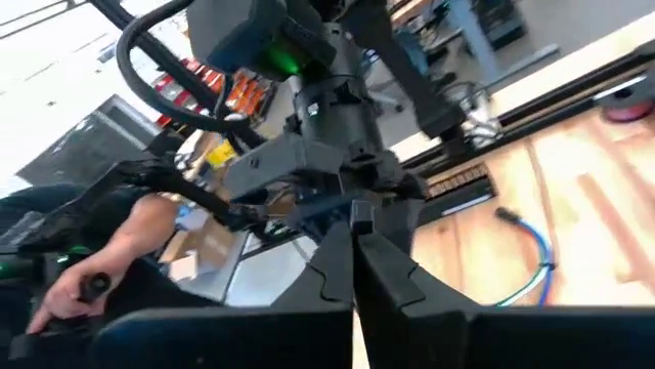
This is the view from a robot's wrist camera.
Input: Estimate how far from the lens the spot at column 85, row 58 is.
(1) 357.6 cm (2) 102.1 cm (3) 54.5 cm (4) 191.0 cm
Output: 1
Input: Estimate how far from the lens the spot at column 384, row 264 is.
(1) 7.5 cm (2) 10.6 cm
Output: 1
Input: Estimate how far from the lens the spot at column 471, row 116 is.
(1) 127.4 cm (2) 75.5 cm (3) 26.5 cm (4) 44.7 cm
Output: 2
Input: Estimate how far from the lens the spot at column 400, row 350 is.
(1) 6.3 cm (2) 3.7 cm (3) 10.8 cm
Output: 1
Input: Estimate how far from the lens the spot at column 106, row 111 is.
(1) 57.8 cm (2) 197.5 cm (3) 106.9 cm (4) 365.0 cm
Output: 4
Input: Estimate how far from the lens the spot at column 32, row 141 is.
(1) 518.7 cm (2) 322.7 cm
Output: 2
